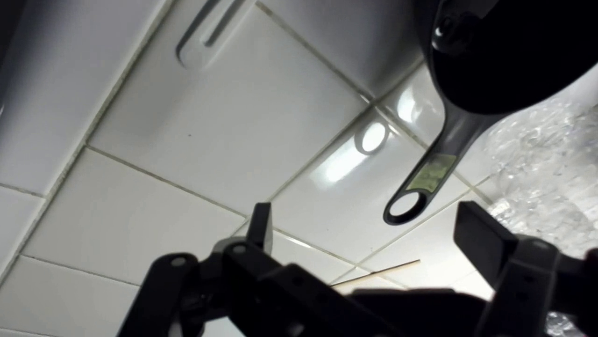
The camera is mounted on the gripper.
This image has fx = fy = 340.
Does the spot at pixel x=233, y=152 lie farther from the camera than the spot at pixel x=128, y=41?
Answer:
Yes.
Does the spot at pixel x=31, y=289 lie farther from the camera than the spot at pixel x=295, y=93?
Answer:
Yes.
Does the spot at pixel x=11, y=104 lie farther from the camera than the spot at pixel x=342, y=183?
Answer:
No.
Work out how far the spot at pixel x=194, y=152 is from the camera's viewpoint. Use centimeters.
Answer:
18.9
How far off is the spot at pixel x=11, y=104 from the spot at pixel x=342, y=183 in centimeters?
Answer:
17.6
